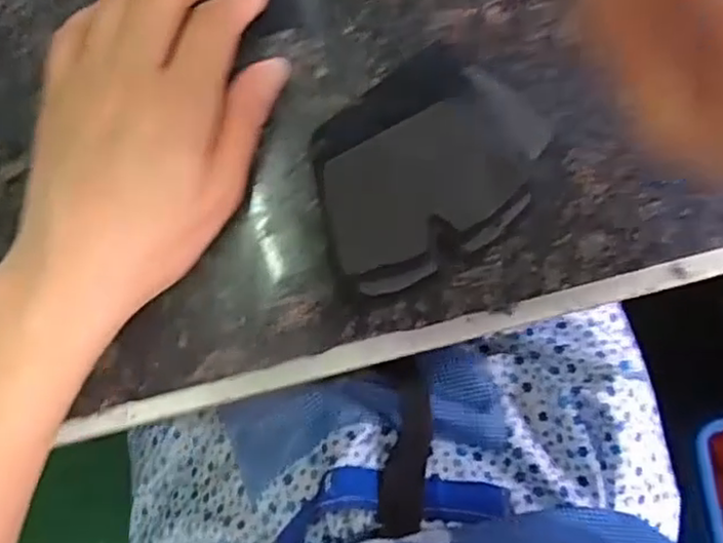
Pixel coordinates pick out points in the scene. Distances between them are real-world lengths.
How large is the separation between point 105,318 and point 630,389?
0.291 m

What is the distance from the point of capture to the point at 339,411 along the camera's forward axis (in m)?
0.383

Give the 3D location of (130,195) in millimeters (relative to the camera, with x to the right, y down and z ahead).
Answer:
(-85, -28, 242)

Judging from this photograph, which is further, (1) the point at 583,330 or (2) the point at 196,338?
(1) the point at 583,330

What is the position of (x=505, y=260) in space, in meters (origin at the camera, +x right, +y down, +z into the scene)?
(0.063, -0.006, 0.326)

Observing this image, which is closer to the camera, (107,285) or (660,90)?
(660,90)

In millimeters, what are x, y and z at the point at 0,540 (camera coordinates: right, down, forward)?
(-145, 108, 261)

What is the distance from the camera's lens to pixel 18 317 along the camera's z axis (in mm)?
228

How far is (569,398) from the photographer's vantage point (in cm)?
40.0

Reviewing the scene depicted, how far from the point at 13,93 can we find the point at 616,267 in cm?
28.8

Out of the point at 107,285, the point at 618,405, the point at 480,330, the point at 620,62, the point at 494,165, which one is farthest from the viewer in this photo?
the point at 618,405

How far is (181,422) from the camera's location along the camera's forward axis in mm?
444

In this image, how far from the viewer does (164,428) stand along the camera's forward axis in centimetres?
44.9

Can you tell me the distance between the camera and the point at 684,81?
19.5 cm

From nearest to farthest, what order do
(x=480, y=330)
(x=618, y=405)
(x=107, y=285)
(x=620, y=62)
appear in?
1. (x=620, y=62)
2. (x=107, y=285)
3. (x=480, y=330)
4. (x=618, y=405)

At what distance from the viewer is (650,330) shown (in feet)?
4.134

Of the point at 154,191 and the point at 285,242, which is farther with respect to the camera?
the point at 285,242

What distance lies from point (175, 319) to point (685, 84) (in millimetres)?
221

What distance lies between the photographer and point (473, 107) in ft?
0.999

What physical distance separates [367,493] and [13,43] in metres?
0.284

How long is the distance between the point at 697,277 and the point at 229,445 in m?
0.270

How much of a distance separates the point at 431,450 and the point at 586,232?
150 mm

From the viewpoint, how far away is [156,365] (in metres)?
0.314
